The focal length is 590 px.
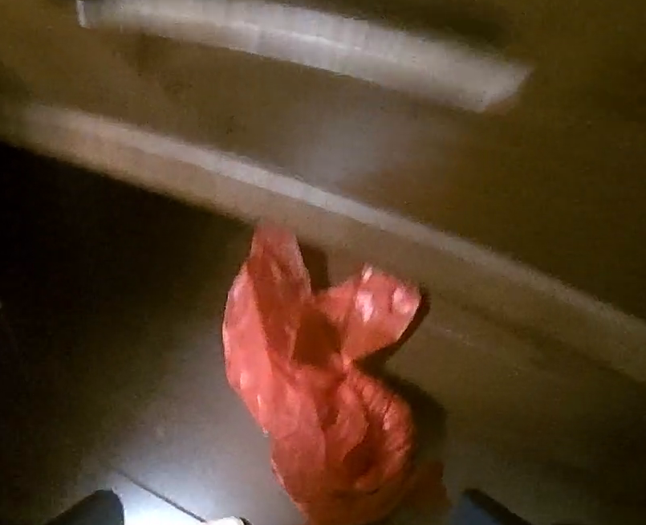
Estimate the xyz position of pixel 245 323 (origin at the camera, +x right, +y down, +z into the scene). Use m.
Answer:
(-0.035, 0.027, 0.262)

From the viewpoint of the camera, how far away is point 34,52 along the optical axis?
0.170 metres

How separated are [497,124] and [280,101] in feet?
0.188

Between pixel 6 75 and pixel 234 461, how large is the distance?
209 millimetres

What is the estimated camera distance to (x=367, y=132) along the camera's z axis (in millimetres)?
146

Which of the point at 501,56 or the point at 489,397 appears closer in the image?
the point at 501,56

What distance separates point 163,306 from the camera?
317 millimetres

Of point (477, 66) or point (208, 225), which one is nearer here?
point (477, 66)

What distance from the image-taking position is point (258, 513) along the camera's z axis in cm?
26.5

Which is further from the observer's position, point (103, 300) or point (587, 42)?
point (103, 300)

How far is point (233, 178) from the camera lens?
19.6 cm

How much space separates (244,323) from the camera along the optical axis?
0.262 m

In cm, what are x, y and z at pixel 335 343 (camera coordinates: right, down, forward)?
(0.6, 3.9, 27.8)

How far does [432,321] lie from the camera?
29.7 cm

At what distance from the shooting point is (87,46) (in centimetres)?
15.8

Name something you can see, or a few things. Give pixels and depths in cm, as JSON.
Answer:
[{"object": "sachet", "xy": [333, 429], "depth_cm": 24.2}]

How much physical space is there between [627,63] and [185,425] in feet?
0.866

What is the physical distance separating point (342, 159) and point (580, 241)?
0.068m
